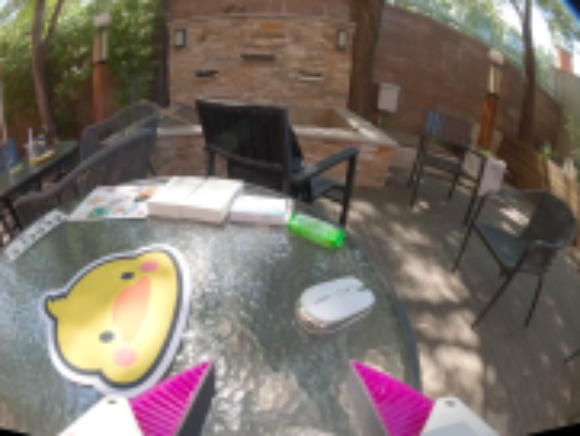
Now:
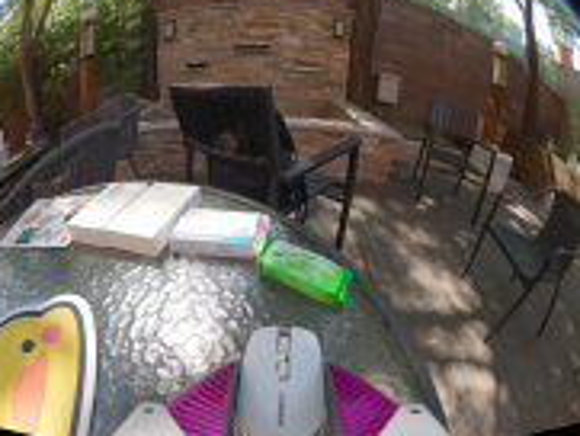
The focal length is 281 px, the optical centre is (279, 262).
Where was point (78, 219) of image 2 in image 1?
[157, 198]
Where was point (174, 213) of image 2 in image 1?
[231, 196]
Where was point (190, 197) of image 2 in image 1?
[239, 187]
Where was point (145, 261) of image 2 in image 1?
[211, 227]
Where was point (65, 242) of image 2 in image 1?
[143, 214]
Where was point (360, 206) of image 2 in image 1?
[359, 209]
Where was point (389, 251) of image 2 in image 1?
[384, 248]
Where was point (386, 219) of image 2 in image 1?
[382, 220]
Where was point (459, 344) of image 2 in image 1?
[448, 329]
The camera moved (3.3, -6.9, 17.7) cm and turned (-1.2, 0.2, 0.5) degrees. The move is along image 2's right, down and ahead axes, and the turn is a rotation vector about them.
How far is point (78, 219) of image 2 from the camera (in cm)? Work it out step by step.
Same point in image 1: (157, 198)
Lens distortion: too large to triangulate
Estimated depth: about 29.4 cm
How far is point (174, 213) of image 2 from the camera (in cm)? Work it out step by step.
Same point in image 1: (231, 196)
Lens distortion: too large to triangulate
Estimated depth: about 31.3 cm
